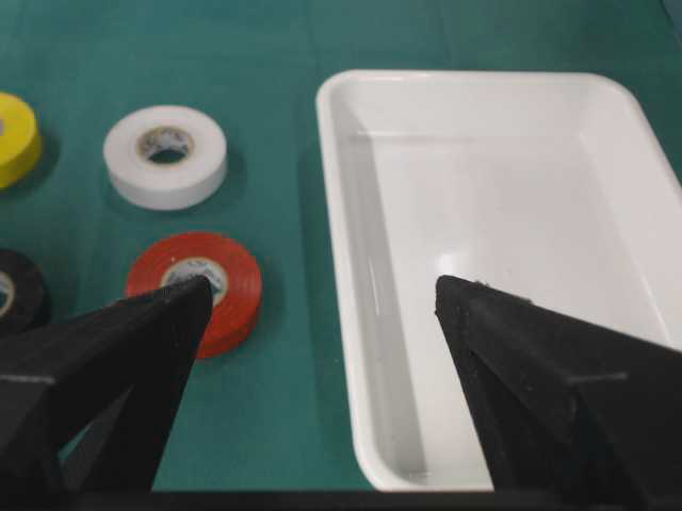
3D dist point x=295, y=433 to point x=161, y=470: 2.6 inches
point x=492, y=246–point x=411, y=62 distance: 7.2 inches
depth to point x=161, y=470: 13.1 inches
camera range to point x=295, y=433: 13.8 inches
